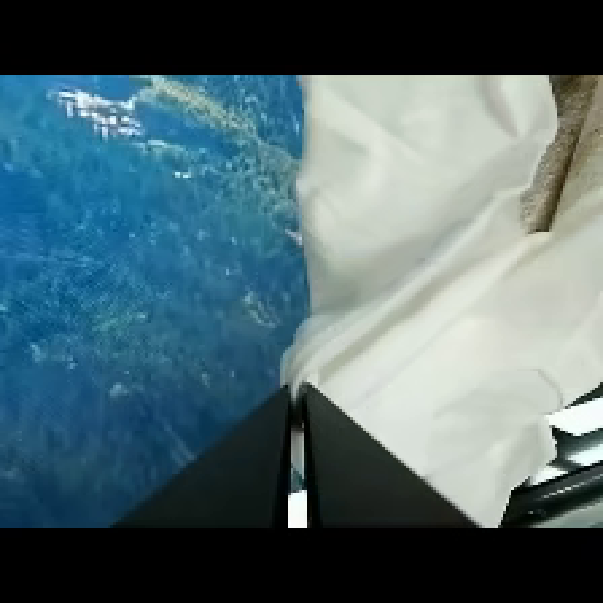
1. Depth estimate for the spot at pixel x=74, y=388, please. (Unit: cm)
25.2 cm
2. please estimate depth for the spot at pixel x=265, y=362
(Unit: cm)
28.6 cm
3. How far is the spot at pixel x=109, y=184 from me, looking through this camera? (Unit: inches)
9.6 in
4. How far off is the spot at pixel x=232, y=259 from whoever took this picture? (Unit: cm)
27.1 cm
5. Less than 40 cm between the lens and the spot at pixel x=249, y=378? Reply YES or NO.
YES
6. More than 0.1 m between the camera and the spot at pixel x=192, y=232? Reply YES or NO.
YES
